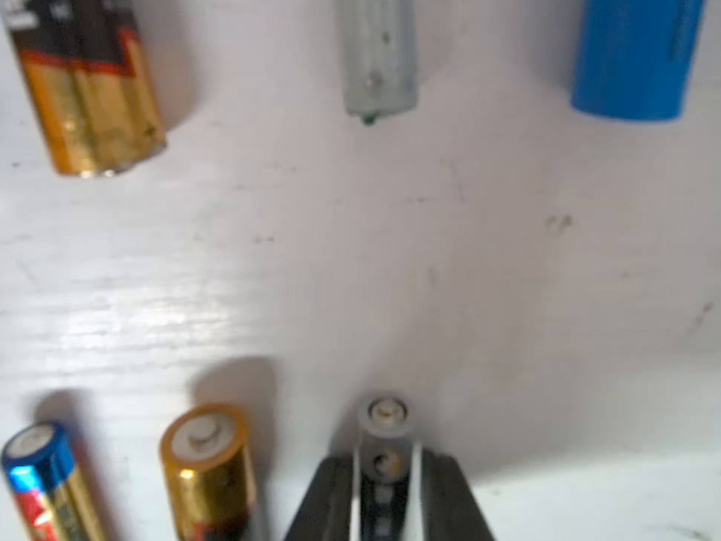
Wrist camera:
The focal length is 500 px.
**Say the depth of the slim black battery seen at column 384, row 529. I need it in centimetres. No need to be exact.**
9

